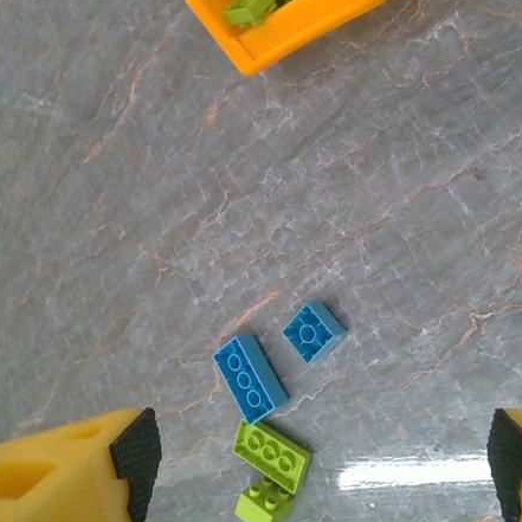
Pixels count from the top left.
Query: Take the small blue lego at (315, 332) as the reference point: in the frame, is the lime green lego at (272, 455) up or down from it?
(A) up (B) down
Result: B
Query: Assuming the gripper stays put, which way should the long blue lego at (251, 378) be moved to align with it? Choose left or right.
(A) right (B) left
Result: A
Query: Would the gripper have to move left to line up with the lime green lego at (272, 455)?
(A) Yes (B) No
Result: A
